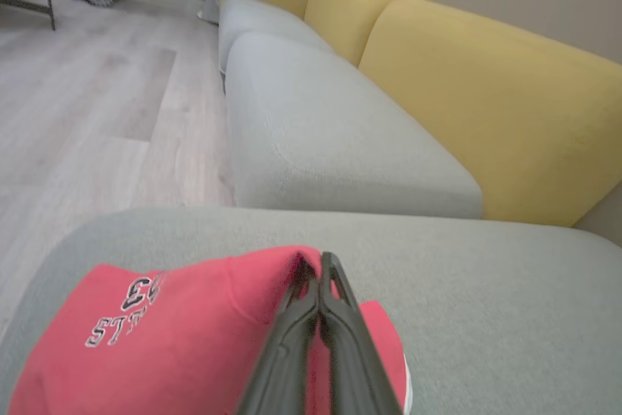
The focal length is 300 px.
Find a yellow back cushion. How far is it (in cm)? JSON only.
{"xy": [544, 115], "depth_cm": 65.1}
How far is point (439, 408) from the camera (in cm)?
25.5
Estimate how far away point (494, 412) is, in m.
0.266
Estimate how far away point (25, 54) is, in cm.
128.9
